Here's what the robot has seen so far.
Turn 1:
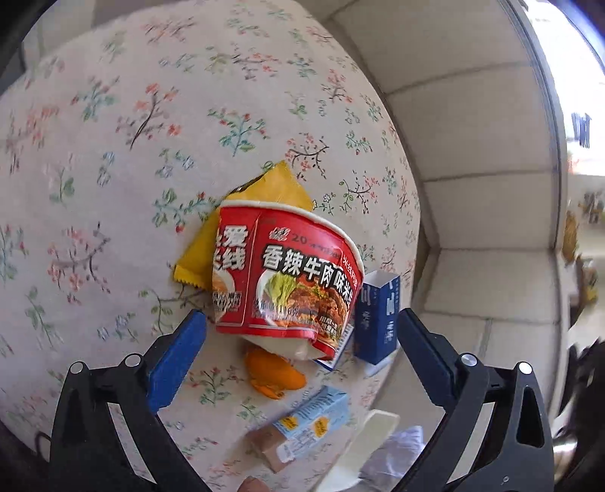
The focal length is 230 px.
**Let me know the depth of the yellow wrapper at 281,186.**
Approx. 180 mm.

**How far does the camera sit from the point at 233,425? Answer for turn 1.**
Approx. 162 mm.

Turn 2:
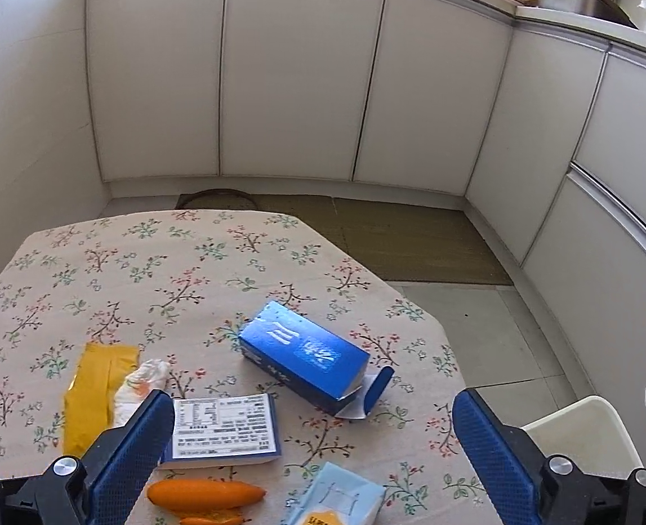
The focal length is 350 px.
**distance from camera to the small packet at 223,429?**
Approx. 238 mm.

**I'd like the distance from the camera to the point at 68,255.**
Approx. 379 mm.

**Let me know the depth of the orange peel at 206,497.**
Approx. 190 mm.

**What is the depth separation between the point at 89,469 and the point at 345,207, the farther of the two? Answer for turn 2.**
Approx. 1029 mm.

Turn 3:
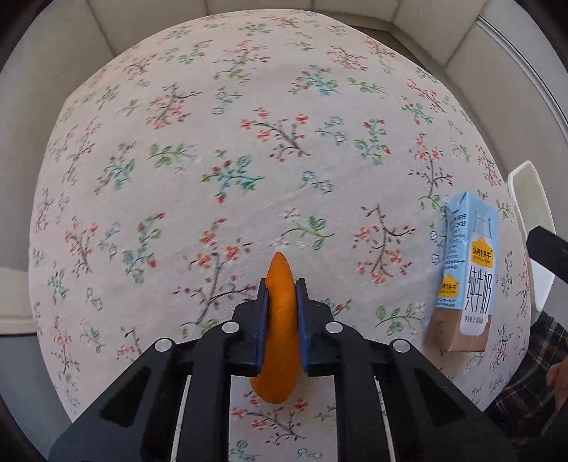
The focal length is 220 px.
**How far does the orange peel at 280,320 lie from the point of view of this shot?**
Approx. 100 mm.

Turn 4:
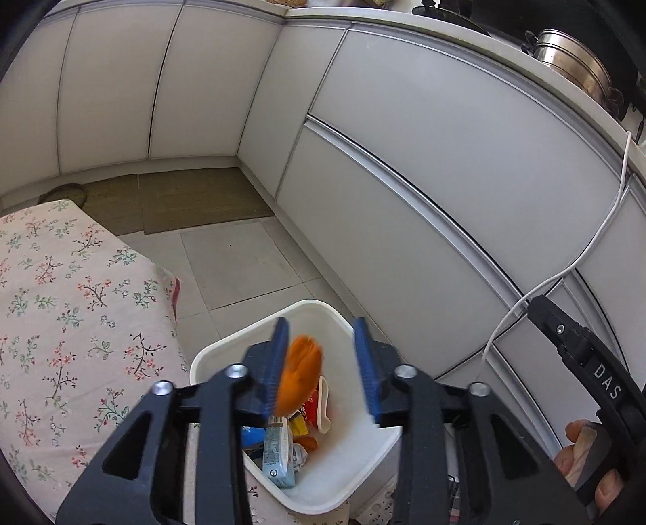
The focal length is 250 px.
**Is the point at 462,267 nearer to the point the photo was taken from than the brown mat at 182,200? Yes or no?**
Yes.

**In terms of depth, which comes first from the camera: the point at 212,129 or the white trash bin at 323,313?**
The white trash bin at 323,313.

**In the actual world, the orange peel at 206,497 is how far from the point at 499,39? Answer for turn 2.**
Approx. 1183 mm.

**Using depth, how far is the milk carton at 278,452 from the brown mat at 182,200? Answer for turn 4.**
Approx. 836 mm.

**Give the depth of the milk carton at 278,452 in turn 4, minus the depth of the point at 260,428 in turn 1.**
97 mm.

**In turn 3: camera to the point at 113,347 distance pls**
Approx. 115 mm.

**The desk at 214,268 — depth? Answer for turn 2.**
Approx. 397 mm.

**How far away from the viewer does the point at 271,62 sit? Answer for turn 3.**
Approx. 173 mm.

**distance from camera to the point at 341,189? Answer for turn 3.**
Approx. 151 mm.

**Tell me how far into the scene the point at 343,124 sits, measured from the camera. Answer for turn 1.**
Approx. 241 mm.

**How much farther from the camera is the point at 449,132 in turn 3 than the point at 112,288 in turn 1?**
64 mm.

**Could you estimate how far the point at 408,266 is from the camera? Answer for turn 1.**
Approx. 370 mm.

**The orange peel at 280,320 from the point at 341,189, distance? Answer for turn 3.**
Approx. 99 mm.

